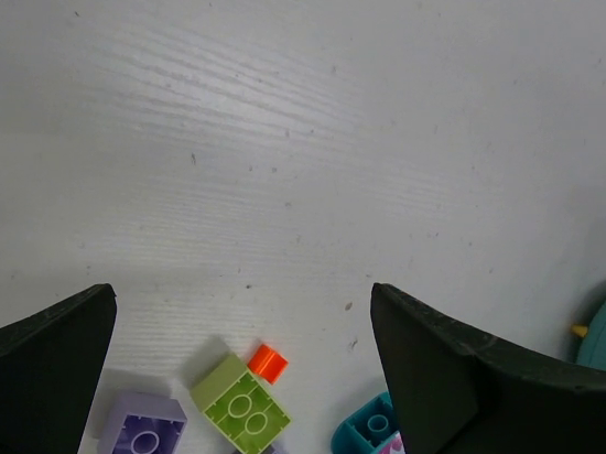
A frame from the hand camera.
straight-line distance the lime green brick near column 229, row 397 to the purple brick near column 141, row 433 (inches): 2
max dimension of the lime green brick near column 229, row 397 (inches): 2
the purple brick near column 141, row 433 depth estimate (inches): 8
